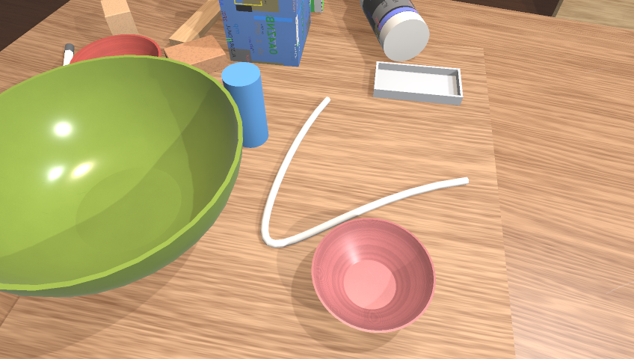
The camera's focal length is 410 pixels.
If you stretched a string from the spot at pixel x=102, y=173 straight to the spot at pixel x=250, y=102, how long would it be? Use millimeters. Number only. 139
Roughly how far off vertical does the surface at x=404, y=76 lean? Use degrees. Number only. 90
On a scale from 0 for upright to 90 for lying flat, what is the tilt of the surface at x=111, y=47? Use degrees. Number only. 21
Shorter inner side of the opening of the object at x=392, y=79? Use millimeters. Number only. 40
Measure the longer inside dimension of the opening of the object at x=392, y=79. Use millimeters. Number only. 81
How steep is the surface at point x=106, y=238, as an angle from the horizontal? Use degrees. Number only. 0
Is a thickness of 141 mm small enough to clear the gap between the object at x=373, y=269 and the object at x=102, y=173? no
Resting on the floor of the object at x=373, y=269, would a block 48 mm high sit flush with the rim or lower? no
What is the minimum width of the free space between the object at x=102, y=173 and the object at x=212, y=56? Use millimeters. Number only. 71
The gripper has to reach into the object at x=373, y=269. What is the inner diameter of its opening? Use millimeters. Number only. 78
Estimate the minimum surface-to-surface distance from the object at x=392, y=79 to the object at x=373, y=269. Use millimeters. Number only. 158
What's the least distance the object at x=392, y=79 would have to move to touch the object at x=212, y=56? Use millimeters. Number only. 155
